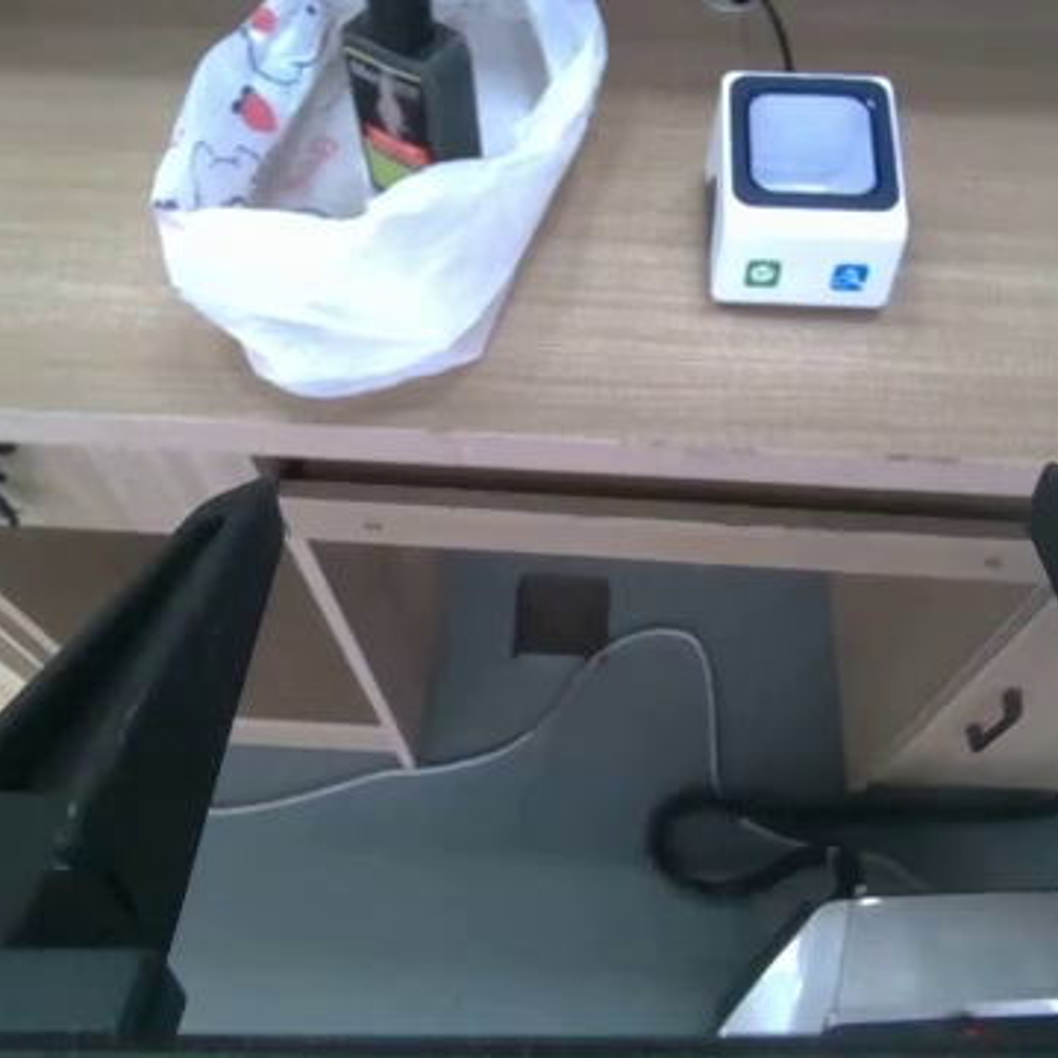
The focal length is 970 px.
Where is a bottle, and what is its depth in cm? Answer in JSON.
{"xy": [407, 54], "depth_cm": 47.5}
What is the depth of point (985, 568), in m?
0.60
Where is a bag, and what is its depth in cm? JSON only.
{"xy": [348, 277], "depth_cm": 43.1}
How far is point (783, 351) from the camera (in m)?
0.51
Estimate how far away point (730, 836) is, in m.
1.10
